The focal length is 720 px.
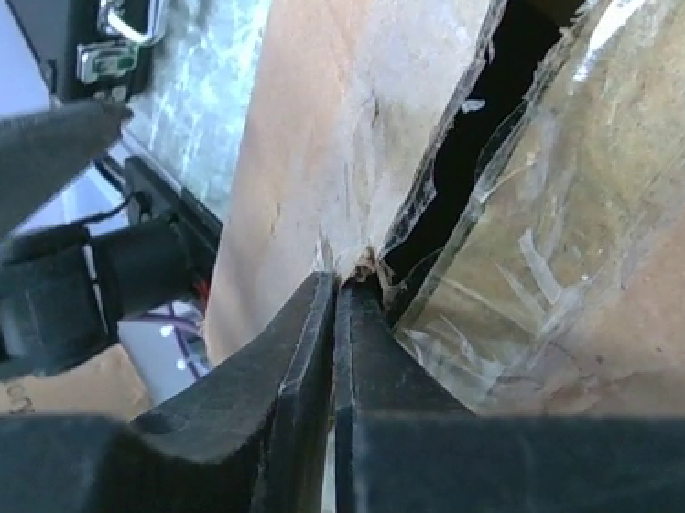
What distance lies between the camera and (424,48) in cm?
11.9

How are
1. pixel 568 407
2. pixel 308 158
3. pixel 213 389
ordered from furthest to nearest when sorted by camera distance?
pixel 308 158 → pixel 568 407 → pixel 213 389

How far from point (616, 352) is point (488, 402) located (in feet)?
0.093

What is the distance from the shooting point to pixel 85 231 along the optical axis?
1.550ft

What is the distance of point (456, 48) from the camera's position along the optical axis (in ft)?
0.366

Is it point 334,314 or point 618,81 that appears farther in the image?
point 334,314

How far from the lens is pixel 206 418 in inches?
3.08

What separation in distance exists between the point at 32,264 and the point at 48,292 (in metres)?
0.019

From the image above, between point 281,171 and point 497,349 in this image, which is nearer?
point 497,349

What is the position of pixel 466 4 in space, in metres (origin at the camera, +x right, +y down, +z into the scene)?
(0.019, -0.039, 0.108)

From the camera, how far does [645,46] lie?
0.089 m

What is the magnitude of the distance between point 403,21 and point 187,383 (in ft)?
1.785

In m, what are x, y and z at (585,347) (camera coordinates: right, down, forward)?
(0.038, 0.014, 0.112)

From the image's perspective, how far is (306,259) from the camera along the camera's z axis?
0.550 ft

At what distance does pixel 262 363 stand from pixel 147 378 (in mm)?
652

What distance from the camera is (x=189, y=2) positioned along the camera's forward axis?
43.2 cm

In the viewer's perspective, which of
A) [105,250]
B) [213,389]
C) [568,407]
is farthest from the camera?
[105,250]

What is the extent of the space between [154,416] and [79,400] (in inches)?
26.51

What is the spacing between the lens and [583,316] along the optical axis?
4.35 inches

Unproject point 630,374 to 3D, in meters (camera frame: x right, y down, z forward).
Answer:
(0.043, 0.018, 0.108)

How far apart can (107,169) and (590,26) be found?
1.802ft

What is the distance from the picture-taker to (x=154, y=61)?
50.1 centimetres
